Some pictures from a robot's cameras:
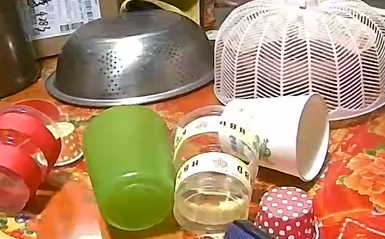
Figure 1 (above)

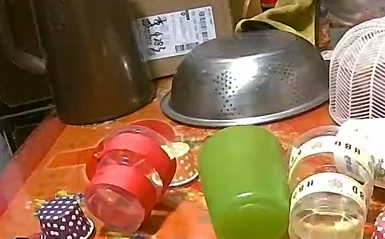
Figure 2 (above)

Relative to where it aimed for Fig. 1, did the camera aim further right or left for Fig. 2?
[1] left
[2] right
1
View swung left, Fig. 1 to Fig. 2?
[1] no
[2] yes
2
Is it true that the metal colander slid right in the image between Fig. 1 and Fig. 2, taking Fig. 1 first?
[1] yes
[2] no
1
